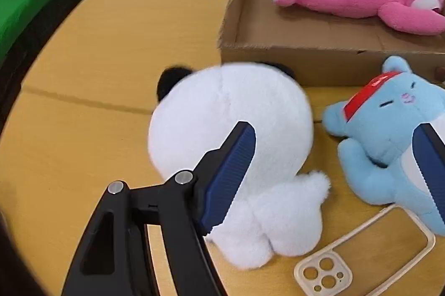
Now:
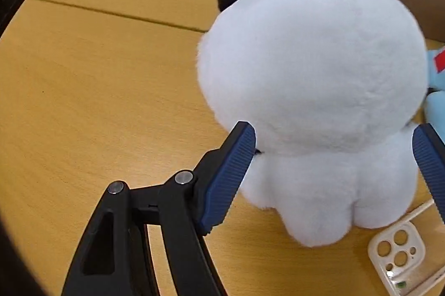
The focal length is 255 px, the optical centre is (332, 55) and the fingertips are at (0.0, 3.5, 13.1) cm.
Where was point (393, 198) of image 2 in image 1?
[296, 232]
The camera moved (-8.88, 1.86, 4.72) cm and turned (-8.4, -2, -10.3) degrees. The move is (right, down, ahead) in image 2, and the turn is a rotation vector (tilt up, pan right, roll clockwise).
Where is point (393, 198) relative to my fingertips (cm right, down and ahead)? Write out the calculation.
Same point in image 1: (296, 232)
Lens distortion: too large to triangulate
Estimated depth ≈ 14.4 cm
Right of the camera ≈ 3.9 cm
Down from the camera ≈ 9.3 cm
Offset = (right, down, depth) − fingertips = (3.9, 9.3, 14.4) − (0.0, 3.5, 13.1) = (3.9, 5.8, 1.3) cm
Would closing now pinch that exact spot? no
